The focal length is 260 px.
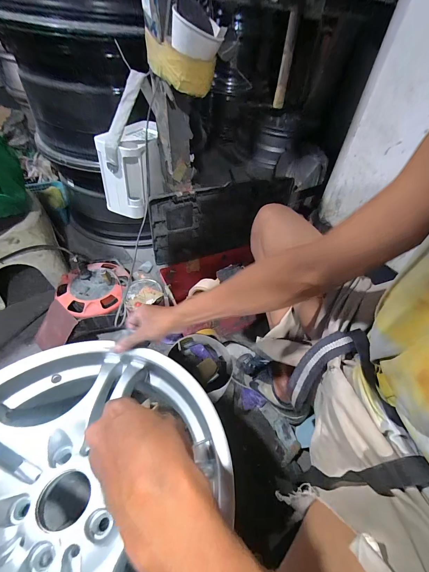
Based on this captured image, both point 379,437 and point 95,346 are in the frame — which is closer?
point 379,437

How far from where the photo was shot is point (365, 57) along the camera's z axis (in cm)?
93.9

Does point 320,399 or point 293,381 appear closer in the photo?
point 320,399

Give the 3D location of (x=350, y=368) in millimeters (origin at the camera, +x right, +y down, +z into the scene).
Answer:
(190, 115, 346)

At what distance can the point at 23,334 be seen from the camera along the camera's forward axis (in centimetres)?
71.6

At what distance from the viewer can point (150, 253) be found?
951mm

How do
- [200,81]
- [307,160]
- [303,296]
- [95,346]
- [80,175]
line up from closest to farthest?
[303,296], [200,81], [95,346], [80,175], [307,160]

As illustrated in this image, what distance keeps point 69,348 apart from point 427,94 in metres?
0.75

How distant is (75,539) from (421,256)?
20.54 inches

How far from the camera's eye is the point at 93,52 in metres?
0.56

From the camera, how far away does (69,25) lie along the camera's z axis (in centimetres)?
50.4

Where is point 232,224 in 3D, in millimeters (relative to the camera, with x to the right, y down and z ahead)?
(56, -183, 773)

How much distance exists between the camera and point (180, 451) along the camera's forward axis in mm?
174

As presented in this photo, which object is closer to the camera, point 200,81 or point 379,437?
point 379,437

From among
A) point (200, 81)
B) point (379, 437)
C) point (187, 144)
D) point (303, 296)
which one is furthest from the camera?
point (187, 144)

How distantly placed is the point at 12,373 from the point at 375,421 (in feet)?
1.82

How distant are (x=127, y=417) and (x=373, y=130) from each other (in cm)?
61.8

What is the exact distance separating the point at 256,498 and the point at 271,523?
0.147 feet

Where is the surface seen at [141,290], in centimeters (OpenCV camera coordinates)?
(-18.7, 1.3, 67.8)

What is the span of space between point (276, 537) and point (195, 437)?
23.3 cm

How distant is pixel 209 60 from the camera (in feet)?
1.36

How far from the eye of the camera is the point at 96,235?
963 mm

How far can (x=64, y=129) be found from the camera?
0.71 meters
